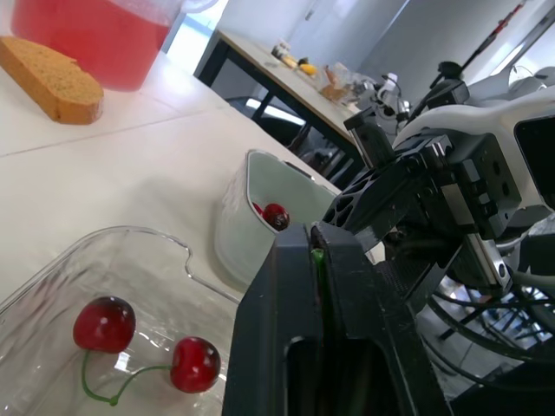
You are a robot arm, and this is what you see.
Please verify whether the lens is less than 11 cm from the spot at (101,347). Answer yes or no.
no

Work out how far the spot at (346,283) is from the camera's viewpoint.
6.5 cm

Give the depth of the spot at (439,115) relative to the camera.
16.2 cm

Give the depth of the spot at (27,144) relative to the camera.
29.1 cm

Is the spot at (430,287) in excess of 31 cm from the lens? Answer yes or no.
no

